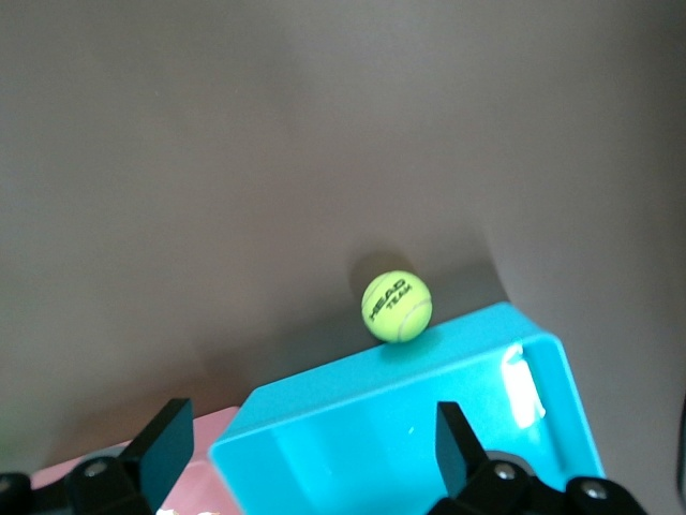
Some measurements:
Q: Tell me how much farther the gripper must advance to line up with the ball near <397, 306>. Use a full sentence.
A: Along where the gripper points, the separation between its tips and the ball near <397, 306> is 21 cm.
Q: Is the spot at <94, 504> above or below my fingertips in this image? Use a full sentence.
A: In the image, the spot at <94, 504> is below the fingertips.
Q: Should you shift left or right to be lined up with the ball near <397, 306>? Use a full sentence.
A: For alignment with the ball near <397, 306>, the direction of travel is right.
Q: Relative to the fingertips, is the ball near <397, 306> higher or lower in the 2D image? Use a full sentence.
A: In the 2D image, the ball near <397, 306> appears higher than the fingertips.
